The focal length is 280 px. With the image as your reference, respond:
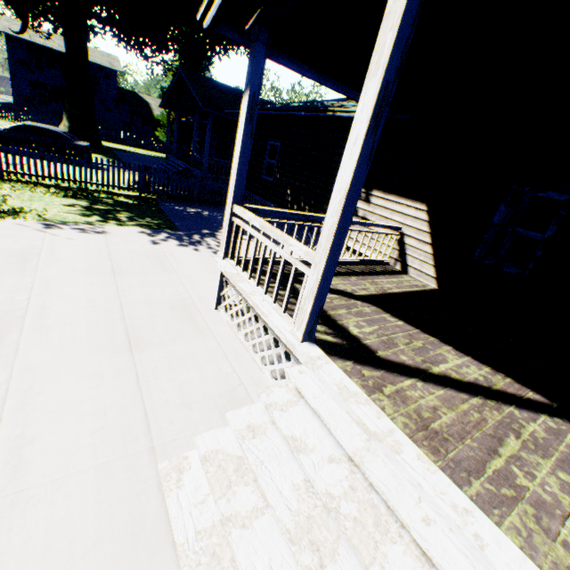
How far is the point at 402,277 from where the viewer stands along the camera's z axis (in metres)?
7.20

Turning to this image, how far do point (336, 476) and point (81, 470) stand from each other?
228 cm

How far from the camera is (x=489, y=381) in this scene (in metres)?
3.71

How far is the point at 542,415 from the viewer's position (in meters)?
3.31

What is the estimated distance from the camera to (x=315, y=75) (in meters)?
5.08

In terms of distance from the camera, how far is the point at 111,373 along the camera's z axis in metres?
3.64

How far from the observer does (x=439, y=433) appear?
268 centimetres

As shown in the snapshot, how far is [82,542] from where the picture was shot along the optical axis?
216cm

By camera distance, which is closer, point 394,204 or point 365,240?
point 394,204

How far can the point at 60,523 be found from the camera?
2.23m

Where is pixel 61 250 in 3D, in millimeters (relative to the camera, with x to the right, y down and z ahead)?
(-4963, -763, 6340)

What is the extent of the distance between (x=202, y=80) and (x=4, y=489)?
22085 mm

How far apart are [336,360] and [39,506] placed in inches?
115

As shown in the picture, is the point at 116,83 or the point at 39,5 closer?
the point at 39,5

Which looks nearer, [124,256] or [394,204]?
[124,256]

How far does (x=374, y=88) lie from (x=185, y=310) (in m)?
4.48

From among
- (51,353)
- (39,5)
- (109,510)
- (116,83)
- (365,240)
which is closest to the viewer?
(109,510)

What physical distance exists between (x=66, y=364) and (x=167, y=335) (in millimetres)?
1331

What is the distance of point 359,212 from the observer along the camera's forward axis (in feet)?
29.1

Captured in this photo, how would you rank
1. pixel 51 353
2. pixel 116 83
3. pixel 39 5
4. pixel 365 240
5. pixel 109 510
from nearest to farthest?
pixel 109 510 < pixel 51 353 < pixel 365 240 < pixel 39 5 < pixel 116 83

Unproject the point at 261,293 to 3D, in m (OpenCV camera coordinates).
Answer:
(-0.35, 0.12, 4.19)

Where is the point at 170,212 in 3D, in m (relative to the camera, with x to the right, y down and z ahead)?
(-4.61, -2.93, 11.49)

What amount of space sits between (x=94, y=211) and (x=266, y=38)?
813cm
